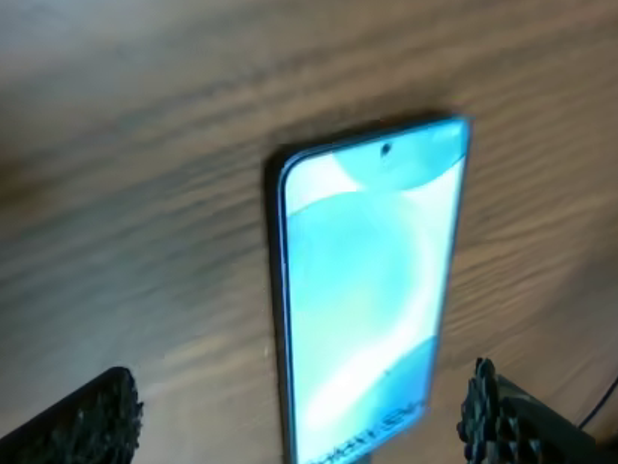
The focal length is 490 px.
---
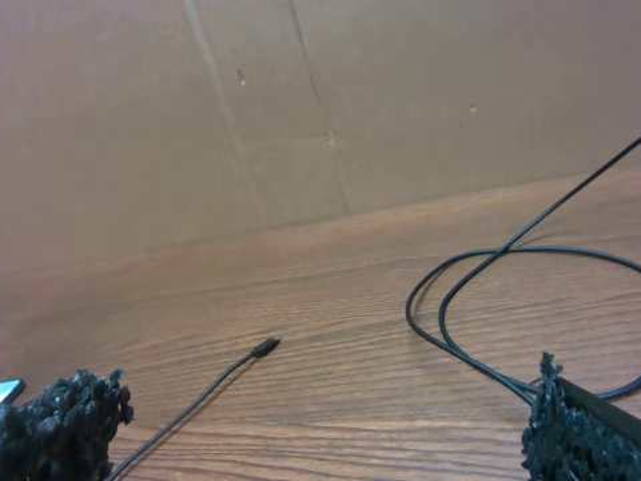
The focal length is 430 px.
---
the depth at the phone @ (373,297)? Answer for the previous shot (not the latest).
17.9 cm

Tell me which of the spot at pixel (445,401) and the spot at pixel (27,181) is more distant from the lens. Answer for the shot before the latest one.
the spot at pixel (445,401)

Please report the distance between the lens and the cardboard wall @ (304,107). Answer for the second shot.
60.3 cm

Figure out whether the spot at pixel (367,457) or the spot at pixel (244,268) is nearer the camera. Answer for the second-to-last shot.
the spot at pixel (244,268)

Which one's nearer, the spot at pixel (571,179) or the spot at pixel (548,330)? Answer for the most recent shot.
the spot at pixel (548,330)

